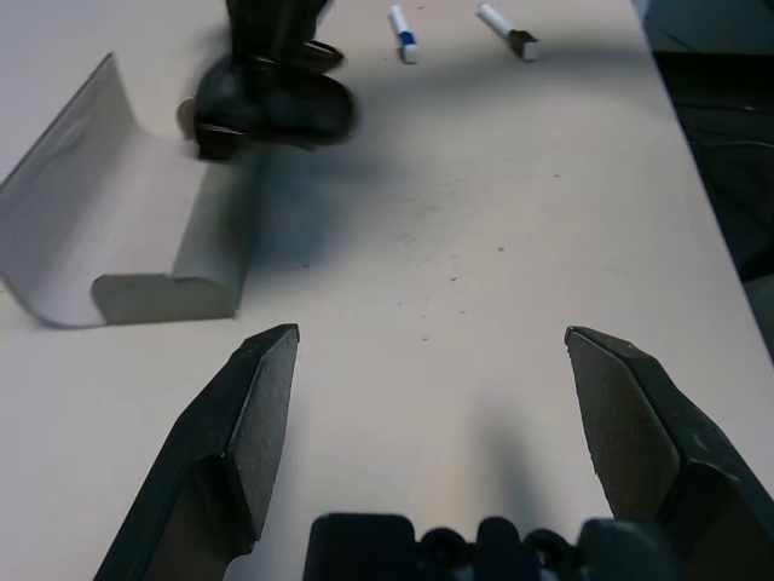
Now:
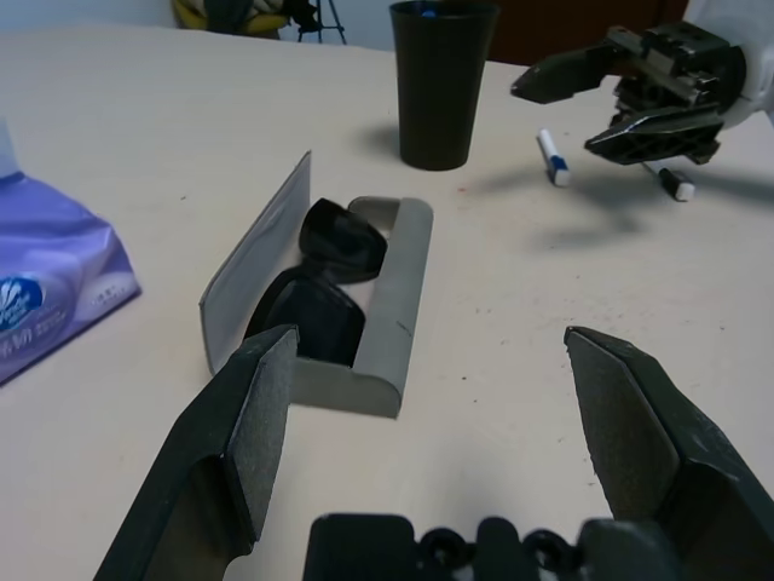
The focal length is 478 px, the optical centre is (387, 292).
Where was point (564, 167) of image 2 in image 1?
[412, 42]
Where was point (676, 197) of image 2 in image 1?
[524, 58]
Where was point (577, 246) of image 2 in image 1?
[425, 121]
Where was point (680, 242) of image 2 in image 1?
[525, 103]
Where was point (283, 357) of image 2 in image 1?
on the gripper
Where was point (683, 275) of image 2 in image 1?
[526, 133]
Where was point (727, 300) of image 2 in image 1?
[564, 151]
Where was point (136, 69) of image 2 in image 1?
out of view
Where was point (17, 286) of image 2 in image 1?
out of view
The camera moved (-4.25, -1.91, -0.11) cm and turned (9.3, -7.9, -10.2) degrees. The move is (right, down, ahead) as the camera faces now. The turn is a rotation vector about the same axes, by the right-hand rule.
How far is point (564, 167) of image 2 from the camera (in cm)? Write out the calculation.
Same point in image 1: (412, 42)
Lens distortion: small
With the camera's turn undone = (412, 42) rotated by (-9.3, 7.9, 10.2) degrees = (510, 143)
Disparity in x = 510 - 564 = -54 px
Pixels from centre = 510 - 387 = 123 px
Depth = (focal length * move right - pixels from centre * move ahead) / disparity = (478 * (-4.25) - 123 * (-0.11)) / (-54) = (-2031.5 - (-13.53)) / (-54) = -2017.97 / (-54) = 37.4 cm
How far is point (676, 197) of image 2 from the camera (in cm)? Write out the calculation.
Same point in image 1: (524, 58)
Lens distortion: small
With the camera's turn undone = (524, 58) rotated by (-9.3, 7.9, 10.2) degrees = (621, 171)
Disparity in x = 621 - 676 = -55 px
Pixels from centre = 621 - 387 = 234 px
Depth = (focal length * move right - pixels from centre * move ahead) / disparity = (478 * (-4.25) - 234 * (-0.11)) / (-55) = (-2031.5 - (-25.74)) / (-55) = -2005.76 / (-55) = 36.5 cm
